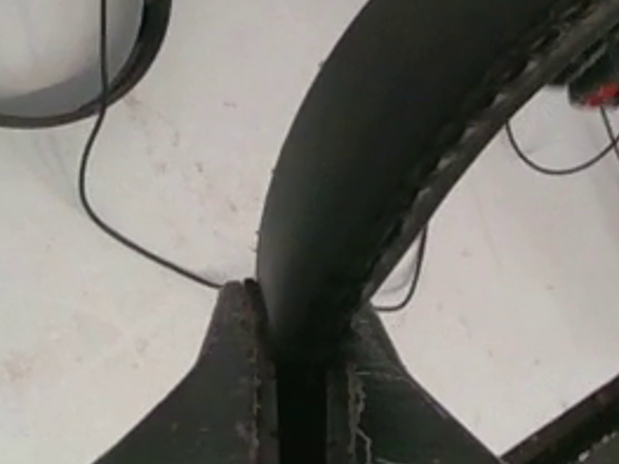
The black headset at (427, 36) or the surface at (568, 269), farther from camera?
surface at (568, 269)
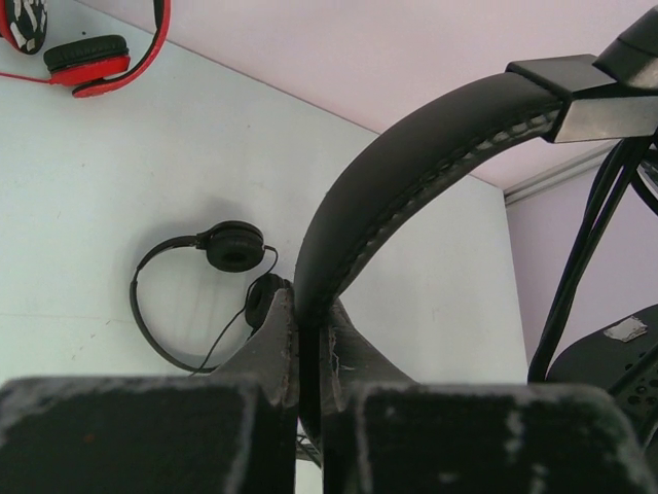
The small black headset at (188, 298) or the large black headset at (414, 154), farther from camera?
small black headset
